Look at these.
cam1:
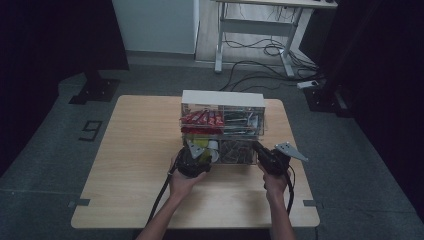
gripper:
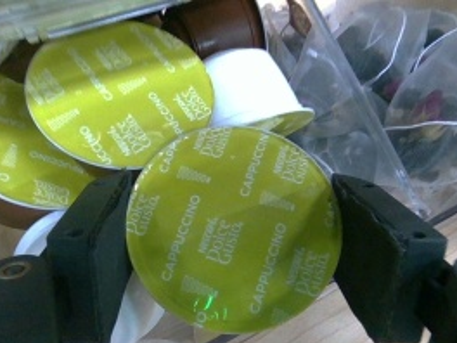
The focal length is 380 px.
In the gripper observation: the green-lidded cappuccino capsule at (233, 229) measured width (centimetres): 4.9
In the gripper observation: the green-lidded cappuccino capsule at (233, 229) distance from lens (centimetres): 8.4
